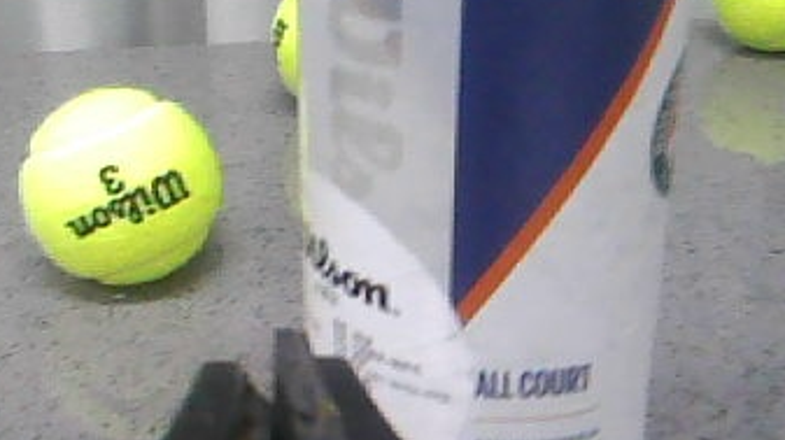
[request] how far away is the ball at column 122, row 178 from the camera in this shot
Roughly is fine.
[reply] Approx. 36cm
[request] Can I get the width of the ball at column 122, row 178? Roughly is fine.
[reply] Approx. 6cm
